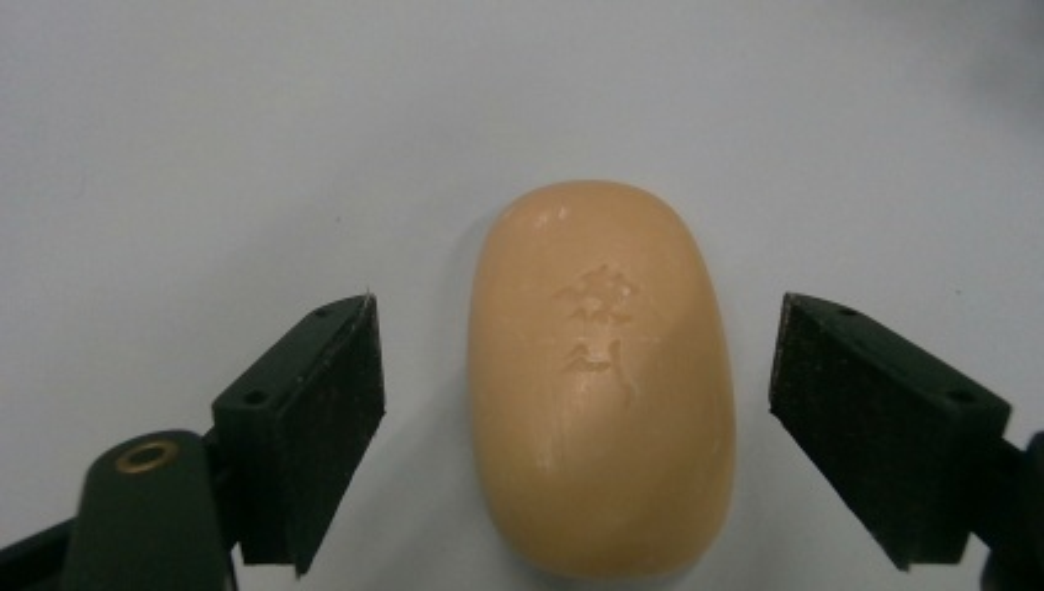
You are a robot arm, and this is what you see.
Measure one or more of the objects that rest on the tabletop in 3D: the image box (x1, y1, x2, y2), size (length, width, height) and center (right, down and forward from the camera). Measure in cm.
1. orange soap bar: [468, 182, 734, 579], [8.7, 5.5, 2.5], [1.6, 1.6, 12.4] cm

